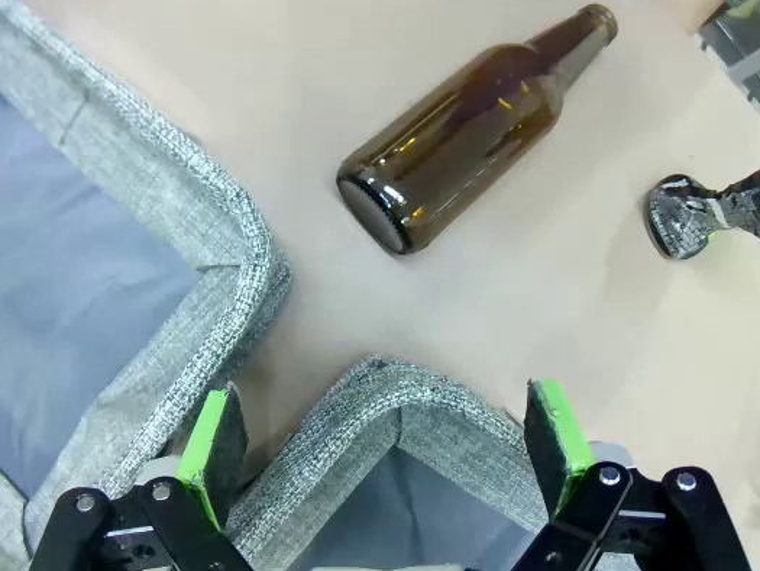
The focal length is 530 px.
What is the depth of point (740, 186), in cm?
22.6
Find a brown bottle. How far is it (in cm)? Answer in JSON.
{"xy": [430, 164], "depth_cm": 22.5}
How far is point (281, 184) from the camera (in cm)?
26.5
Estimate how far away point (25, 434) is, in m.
0.220
